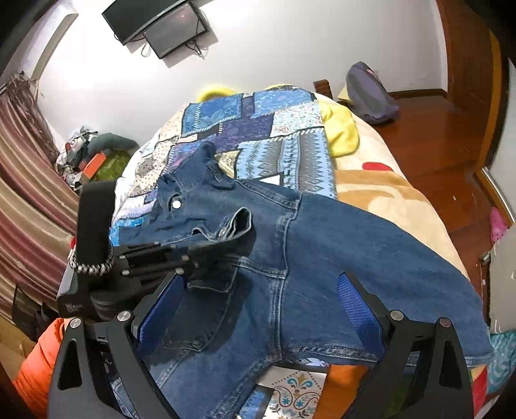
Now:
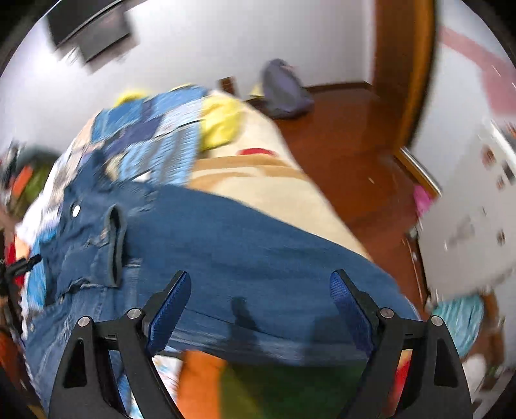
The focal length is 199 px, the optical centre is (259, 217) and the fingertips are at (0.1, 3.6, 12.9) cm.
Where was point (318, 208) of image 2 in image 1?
[440, 232]
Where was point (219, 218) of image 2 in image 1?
[380, 239]
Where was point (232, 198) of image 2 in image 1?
[391, 220]
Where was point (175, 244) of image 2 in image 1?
[328, 259]
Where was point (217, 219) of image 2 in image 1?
[378, 240]
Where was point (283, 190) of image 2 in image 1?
[415, 213]
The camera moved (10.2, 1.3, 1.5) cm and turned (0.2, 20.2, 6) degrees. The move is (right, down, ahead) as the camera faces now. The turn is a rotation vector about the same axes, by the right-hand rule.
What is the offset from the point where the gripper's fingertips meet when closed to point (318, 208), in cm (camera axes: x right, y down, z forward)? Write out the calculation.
Match in image 1: (440, 232)
Lens distortion: too large to triangulate
Estimated depth ~ 25.9 cm
Right of the camera ~ 8.0 cm
Down from the camera ~ -1.3 cm
Offset = (right, down, depth) - fingertips = (8.0, -1.3, 25.9) - (0.1, 3.6, 12.9) = (7.9, -4.9, 13.0) cm
If I closed now, would that point be between the fingertips? no
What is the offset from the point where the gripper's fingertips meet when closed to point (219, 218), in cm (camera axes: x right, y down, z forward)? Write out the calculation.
Match in image 1: (380, 239)
Lens distortion: too large to triangulate
Estimated depth ~ 20.6 cm
Right of the camera ~ -4.3 cm
Down from the camera ~ 0.0 cm
Offset = (right, down, depth) - fingertips = (-4.3, 0.0, 20.6) - (0.1, 3.6, 12.9) = (-4.4, -3.6, 7.7) cm
If I closed now, would that point be between the fingertips? no
